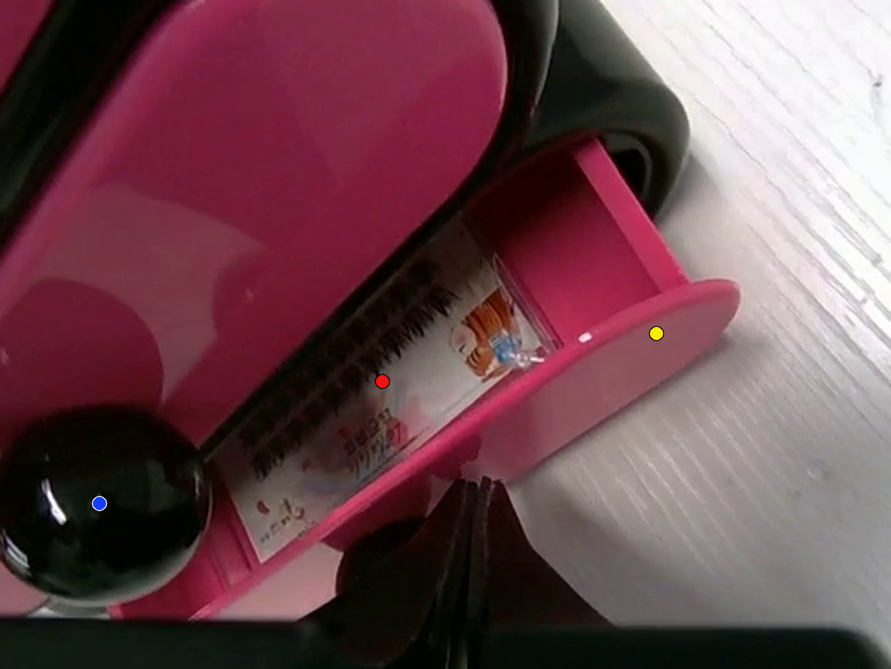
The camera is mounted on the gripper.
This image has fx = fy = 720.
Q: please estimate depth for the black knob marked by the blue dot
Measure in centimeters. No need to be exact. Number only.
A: 10
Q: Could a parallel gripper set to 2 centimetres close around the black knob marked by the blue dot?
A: Nope
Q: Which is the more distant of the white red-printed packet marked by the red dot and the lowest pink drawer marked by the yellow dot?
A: white red-printed packet
